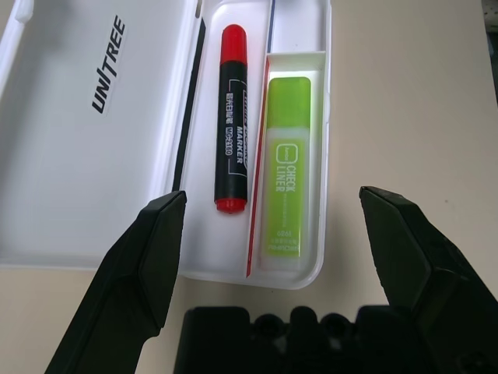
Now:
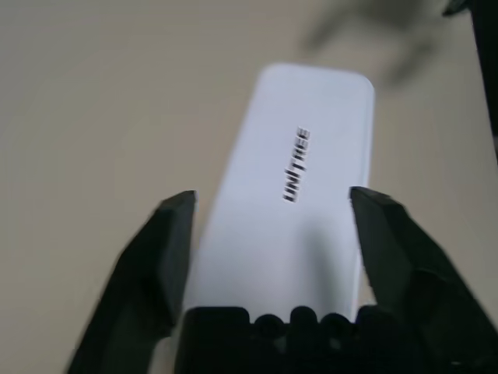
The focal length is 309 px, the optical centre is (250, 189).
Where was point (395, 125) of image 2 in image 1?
[368, 20]
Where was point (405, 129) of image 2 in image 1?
[379, 23]
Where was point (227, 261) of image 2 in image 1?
[199, 215]
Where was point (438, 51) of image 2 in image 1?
out of view
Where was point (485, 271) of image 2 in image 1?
[474, 173]
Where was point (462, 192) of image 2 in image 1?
[449, 87]
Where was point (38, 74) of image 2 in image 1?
out of view
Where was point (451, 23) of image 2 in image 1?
out of view
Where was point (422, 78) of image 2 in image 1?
out of view
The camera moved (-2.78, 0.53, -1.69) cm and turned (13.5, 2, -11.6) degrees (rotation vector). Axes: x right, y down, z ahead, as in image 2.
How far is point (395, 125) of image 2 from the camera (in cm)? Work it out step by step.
Match in image 1: (368, 20)
Lens distortion: small
Without the rotation = (368, 20) rotated by (-13.5, -2, 11.6) degrees = (368, 129)
Disparity in x = 368 - 395 = -27 px
Pixels from centre = 368 - 250 = 118 px
Depth = (focal length * move right - pixels from centre * move ahead) / disparity = (309 * (-2.78) - 118 * (-1.69)) / (-27) = (-859.02 - (-199.42)) / (-27) = -659.6 / (-27) = 24.4 cm
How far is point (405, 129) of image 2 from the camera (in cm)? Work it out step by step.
Match in image 1: (379, 23)
Lens distortion: small
Without the rotation = (379, 23) rotated by (-13.5, -2, 11.6) degrees = (378, 133)
Disparity in x = 378 - 405 = -27 px
Pixels from centre = 378 - 250 = 128 px
Depth = (focal length * move right - pixels from centre * move ahead) / disparity = (309 * (-2.78) - 128 * (-1.69)) / (-27) = (-859.02 - (-216.32)) / (-27) = -642.7 / (-27) = 23.8 cm
